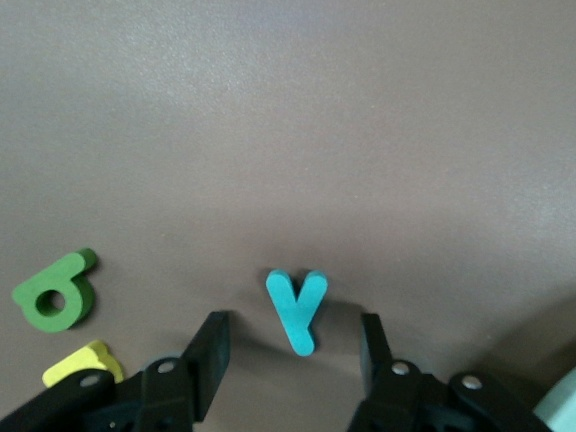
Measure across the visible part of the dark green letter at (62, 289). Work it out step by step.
Real size ≈ 2.4 cm
Endpoints: (48, 267), (81, 319)
Size in the image = √((81 − 48)² + (319 − 267)²) = 62 px
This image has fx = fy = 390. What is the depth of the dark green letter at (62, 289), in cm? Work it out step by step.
Distance = focal length × real size / size in the image = 390 × 2.4 / 62 = 15.1 cm
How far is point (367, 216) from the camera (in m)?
0.156
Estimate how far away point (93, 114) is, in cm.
15.2
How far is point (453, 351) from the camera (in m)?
0.160
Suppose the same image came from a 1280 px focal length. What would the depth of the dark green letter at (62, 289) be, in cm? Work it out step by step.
Distance = focal length × real size / size in the image = 1280 × 2.4 / 62 = 49.5 cm
